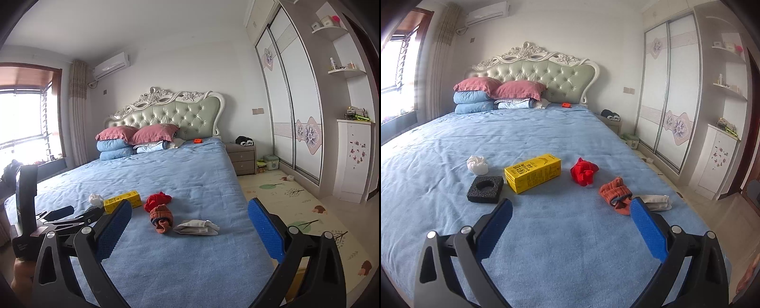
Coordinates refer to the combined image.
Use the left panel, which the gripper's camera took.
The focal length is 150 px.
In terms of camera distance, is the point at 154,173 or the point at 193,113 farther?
the point at 193,113

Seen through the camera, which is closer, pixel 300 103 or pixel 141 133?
pixel 300 103

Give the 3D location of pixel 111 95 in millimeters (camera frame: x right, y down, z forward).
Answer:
(-1477, -1200, 2294)

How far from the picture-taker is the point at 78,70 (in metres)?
1.792

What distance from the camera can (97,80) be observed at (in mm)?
2233

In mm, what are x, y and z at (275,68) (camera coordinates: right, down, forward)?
(1147, -1202, 1390)

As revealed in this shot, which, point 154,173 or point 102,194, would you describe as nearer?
point 102,194

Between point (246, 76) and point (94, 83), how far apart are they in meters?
2.913

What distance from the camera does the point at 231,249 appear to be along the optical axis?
21.1cm

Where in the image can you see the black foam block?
(93,208)

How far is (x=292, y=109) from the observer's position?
1321 millimetres

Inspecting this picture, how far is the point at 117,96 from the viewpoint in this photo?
2275mm

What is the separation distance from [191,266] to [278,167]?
2.129 m

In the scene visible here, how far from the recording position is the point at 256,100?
196.0 cm

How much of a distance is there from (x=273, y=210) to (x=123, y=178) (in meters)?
1.146

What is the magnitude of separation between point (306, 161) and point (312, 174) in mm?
180

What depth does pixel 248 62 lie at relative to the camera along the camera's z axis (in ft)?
5.983

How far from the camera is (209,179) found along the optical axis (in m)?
0.600
